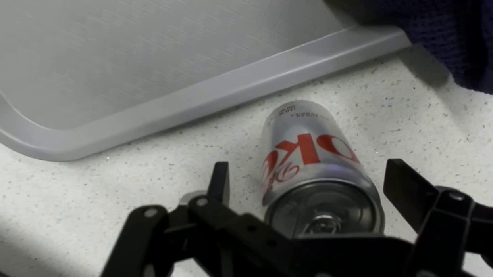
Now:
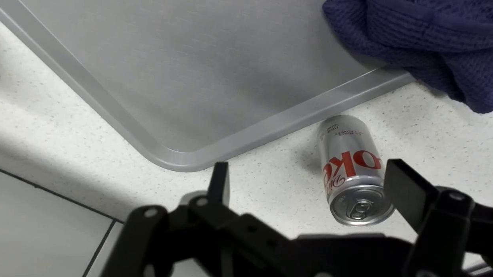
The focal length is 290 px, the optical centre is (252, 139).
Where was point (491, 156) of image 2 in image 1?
[486, 190]
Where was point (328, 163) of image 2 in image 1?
[274, 150]
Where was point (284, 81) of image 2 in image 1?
[220, 25]
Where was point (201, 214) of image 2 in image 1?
on the gripper
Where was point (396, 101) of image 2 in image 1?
[376, 88]
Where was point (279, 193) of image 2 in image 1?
hidden
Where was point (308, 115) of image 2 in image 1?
[251, 84]
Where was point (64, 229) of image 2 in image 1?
out of view
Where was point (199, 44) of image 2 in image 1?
out of view
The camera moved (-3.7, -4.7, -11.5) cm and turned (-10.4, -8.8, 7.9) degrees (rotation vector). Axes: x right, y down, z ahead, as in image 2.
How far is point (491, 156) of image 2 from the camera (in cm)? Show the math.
In image 1: (486, 190)
Lens distortion: small
With the camera's turn undone = (486, 190) rotated by (10.4, 8.8, -7.9) degrees = (571, 100)
Disparity in x = 571 − 491 = 80 px
Pixels from centre = 571 − 252 = 319 px
Depth = (focal length × move right − pixels from centre × move ahead) / disparity = (290 × (-3.7) − 319 × (-11.5)) / 80 = (-1073 − (-3668.5)) / 80 = 2595.5 / 80 = 32.4 cm
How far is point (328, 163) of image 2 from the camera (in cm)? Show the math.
In image 1: (274, 150)
Lens distortion: small
With the camera's turn undone = (274, 150) rotated by (10.4, 8.8, -7.9) degrees = (318, 90)
Disparity in y = 90 − 163 = -73 px
Pixels from centre = 90 − 139 = -49 px
Depth = (focal length × move down − pixels from centre × move ahead) / disparity = (290 × (-4.7) − (-49) × (-11.5)) / (-73) = (-1363 − 563.5) / (-73) = -1926.5 / (-73) = 26.4 cm
